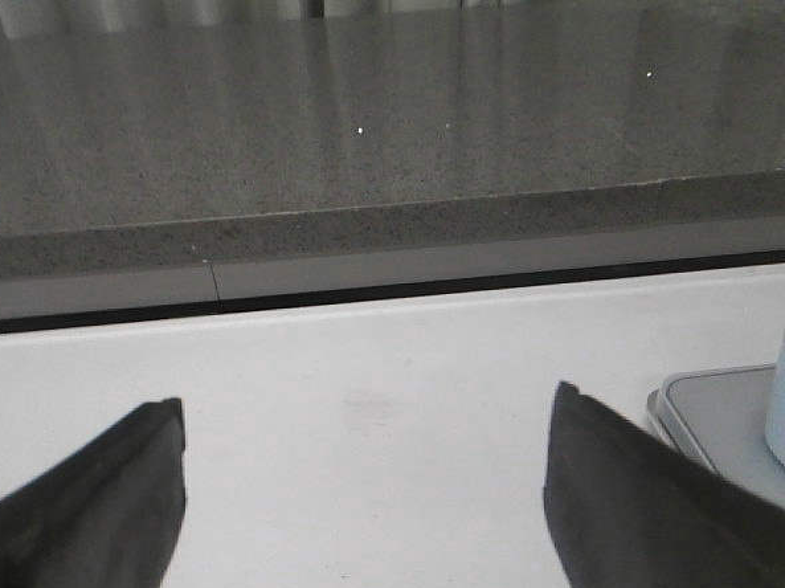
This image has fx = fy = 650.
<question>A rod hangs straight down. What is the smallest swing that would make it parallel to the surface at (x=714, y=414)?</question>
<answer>Around 87 degrees.</answer>
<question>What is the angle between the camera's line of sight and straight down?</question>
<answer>Around 53 degrees.</answer>
